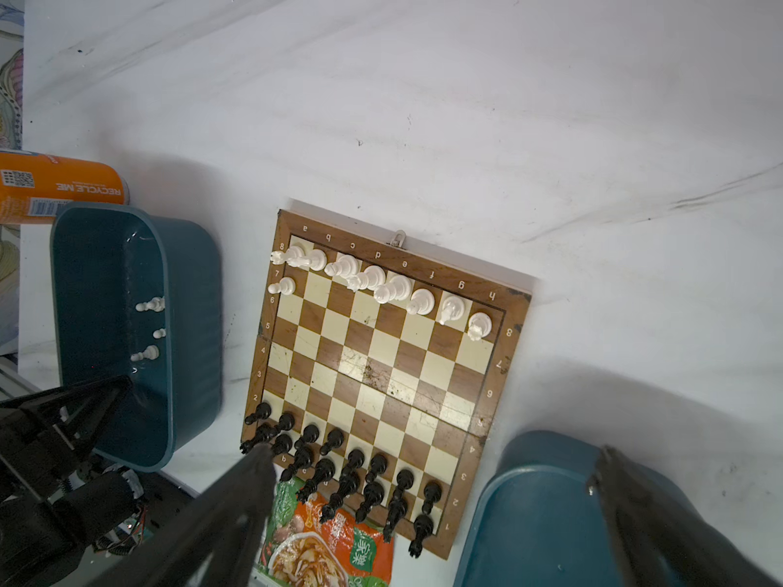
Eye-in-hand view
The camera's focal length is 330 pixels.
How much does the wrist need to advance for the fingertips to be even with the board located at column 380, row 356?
17.1 cm
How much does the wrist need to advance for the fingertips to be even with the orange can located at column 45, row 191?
25.6 cm
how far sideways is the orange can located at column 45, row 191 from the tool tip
Left: 36.6 cm
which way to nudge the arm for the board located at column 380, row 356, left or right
Left
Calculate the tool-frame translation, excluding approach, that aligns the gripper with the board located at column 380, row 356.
Left: 4.4 cm, down: 10.2 cm
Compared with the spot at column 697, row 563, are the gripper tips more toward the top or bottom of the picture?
Top
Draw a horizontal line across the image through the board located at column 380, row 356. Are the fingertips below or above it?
Below
